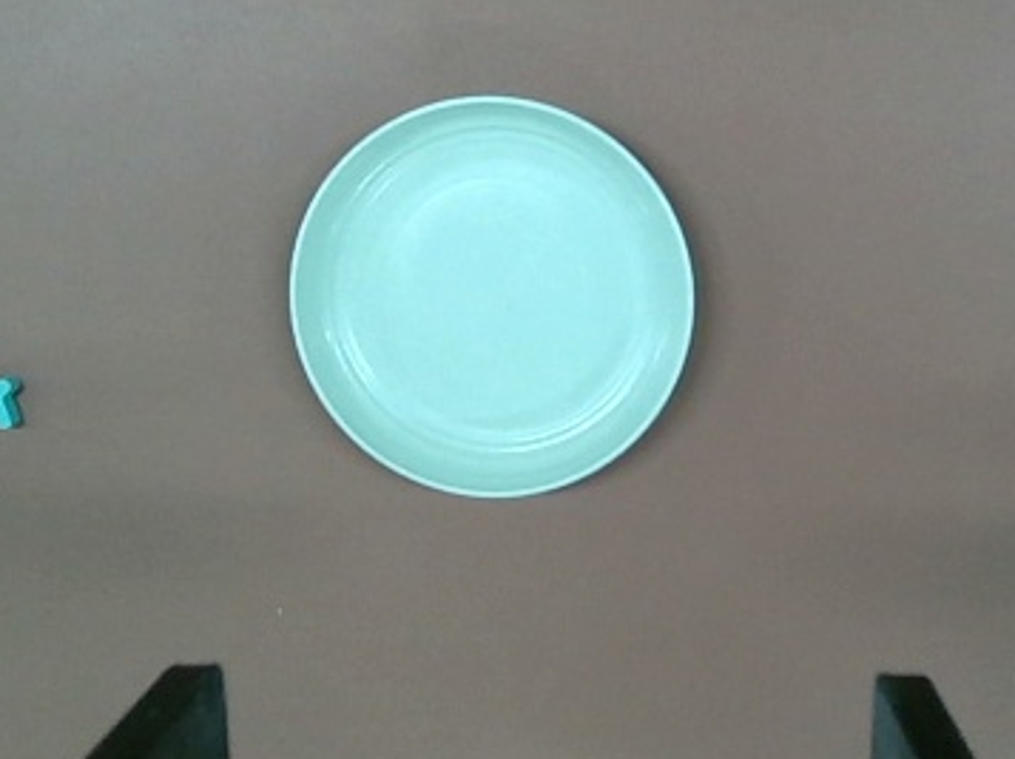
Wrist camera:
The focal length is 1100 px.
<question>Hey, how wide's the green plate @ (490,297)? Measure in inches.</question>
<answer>7.9 inches</answer>
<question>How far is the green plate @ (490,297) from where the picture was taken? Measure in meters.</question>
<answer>0.558 meters</answer>
